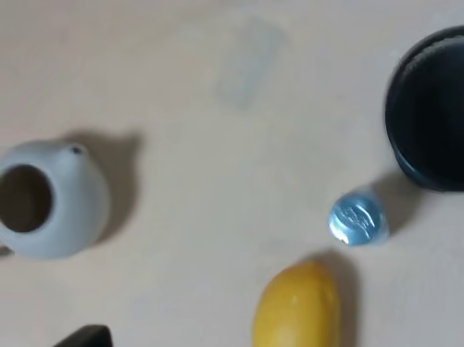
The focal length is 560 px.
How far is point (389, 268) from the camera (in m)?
0.41
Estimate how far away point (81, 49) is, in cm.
45.1
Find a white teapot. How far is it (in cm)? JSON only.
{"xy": [47, 196], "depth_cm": 40.7}
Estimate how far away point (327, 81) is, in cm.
42.0
